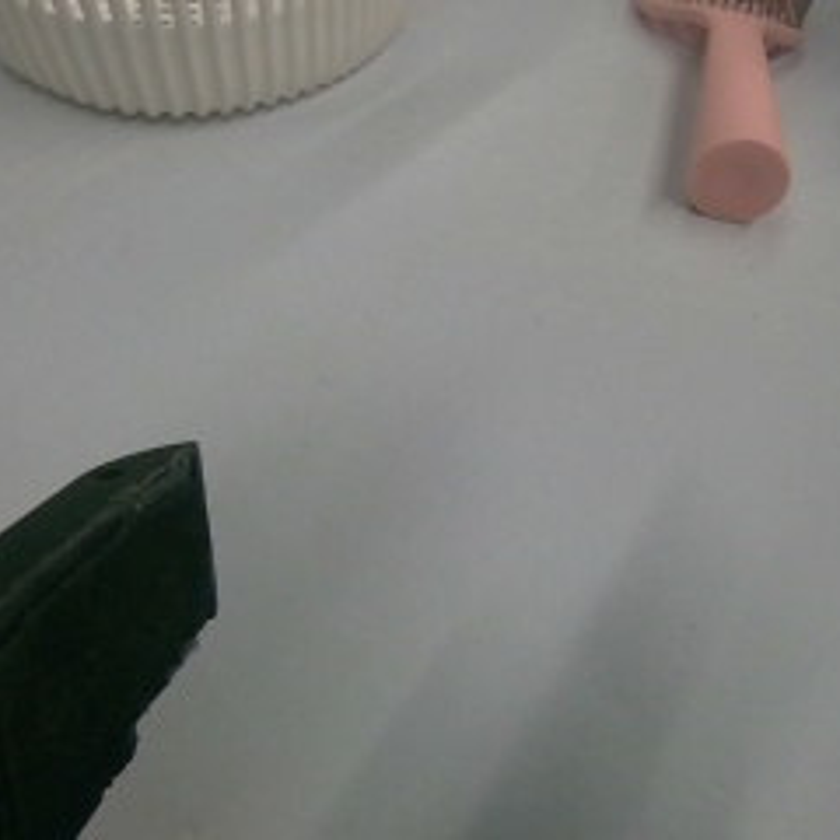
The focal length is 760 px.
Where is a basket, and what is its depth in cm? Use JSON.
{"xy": [134, 57], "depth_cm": 21.6}
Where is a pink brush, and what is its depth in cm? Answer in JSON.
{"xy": [740, 155], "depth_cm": 22.9}
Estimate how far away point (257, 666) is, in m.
0.145
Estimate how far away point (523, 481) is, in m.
0.178
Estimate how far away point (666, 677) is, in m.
0.154
